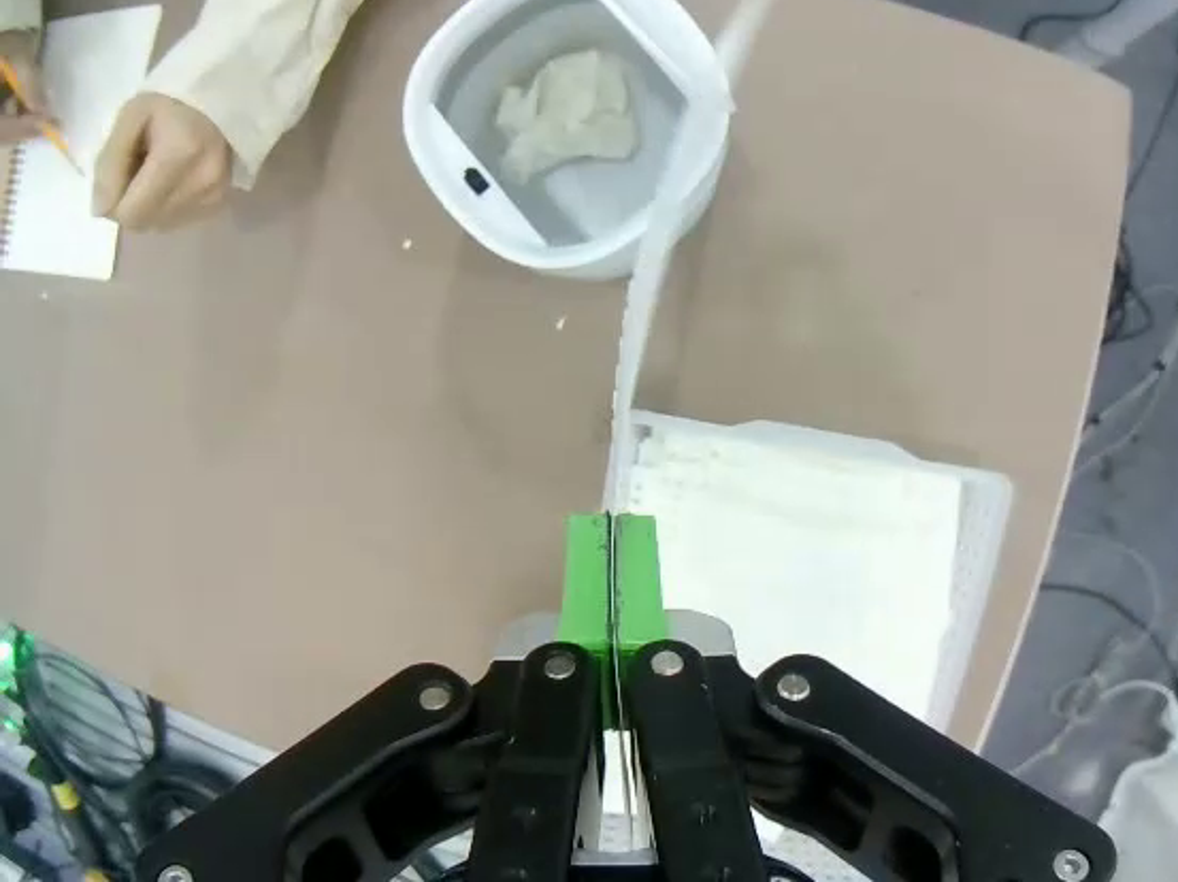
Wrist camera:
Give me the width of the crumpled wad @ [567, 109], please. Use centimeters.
About 7.9 cm across.

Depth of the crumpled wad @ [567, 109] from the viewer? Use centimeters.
About 40.7 cm from the camera.

